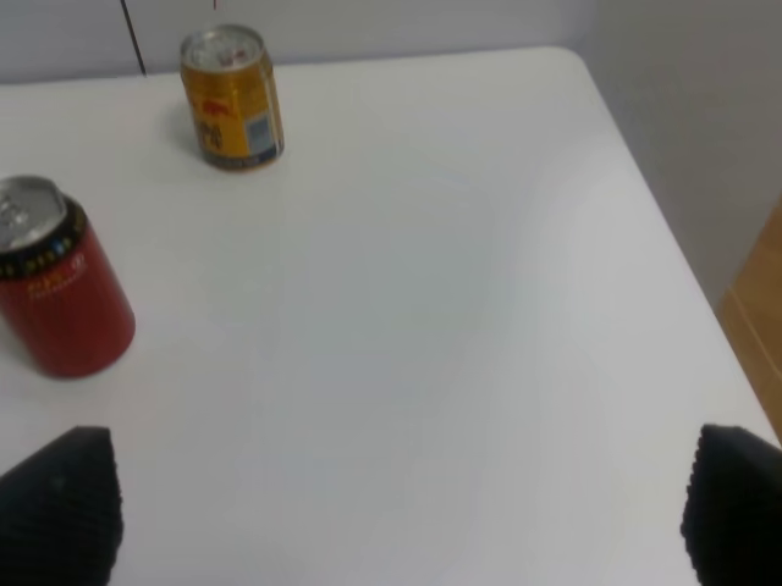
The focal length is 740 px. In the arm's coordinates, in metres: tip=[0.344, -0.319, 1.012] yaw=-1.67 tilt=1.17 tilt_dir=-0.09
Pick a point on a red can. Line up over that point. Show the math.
Red can: pixel (55, 294)
Going straight down, the gripper lands: below the picture
Offset right in the picture ~ -0.172 m
Offset up in the picture ~ 0.214 m
Picture right, in the arm's axes = (cos(yaw), sin(yaw)) = (cos(-1.67), sin(-1.67)) = (-0.099, -0.995)
Picture up, in the arm's axes = (-sin(yaw), cos(yaw)) = (0.995, -0.099)
Move = offset right * picture right + offset up * picture up = -0.172 * (-0.099, -0.995) + 0.214 * (0.995, -0.099) = (0.230, 0.150) m
Goal = tip + move = (0.344, -0.319) + (0.230, 0.150) = (0.574, -0.169) m
Length of the move = sqrt(0.230**2 + 0.150**2) = 0.275 m
Lined up already (within 0.02 m)? 0.275 >= 0.02, so no
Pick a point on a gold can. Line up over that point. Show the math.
Gold can: pixel (233, 99)
Going straight down, the gripper lands: below the picture
Offset right in the picture ~ -0.104 m
Offset up in the picture ~ 0.398 m
Picture right, in the arm's axes = (cos(yaw), sin(yaw)) = (cos(-1.67), sin(-1.67)) = (-0.099, -0.995)
Picture up, in the arm's axes = (-sin(yaw), cos(yaw)) = (0.995, -0.099)
Move = offset right * picture right + offset up * picture up = -0.104 * (-0.099, -0.995) + 0.398 * (0.995, -0.099) = (0.406, 0.064) m
Goal = tip + move = (0.344, -0.319) + (0.406, 0.064) = (0.750, -0.255) m
Length of the move = sqrt(0.406**2 + 0.064**2) = 0.411 m
Lined up already (within 0.02 m)? 0.411 >= 0.02, so no
